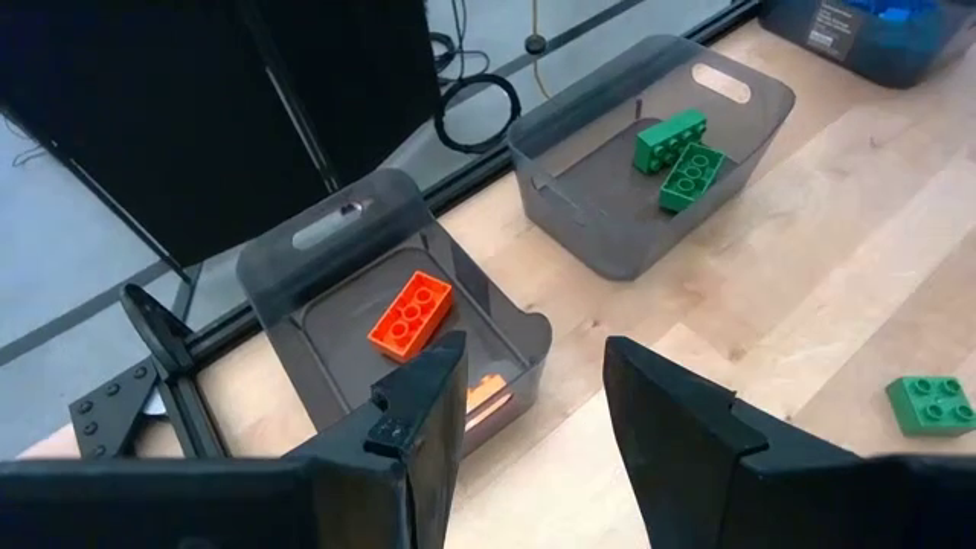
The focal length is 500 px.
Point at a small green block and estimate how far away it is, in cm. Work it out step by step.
Location: (931, 404)
Endpoints: (931, 377), (931, 435)
Size in pixels = 435 − 377 = 58 px
True size ≈ 3.4 cm
Distance from the camera = focal length × true size / size in pixels = 500 × 3.4 / 58 = 29.3 cm
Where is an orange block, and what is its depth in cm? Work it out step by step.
Location: (404, 328)
Endpoints: (386, 354), (438, 280)
Size in pixels = √((438 − 386)² + (354 − 280)²) = 90 px
True size ≈ 6.5 cm
Distance from the camera = focal length × true size / size in pixels = 500 × 6.5 / 90 = 36.1 cm
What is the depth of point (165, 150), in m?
1.217
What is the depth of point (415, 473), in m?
0.064
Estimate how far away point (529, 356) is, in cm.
33.5
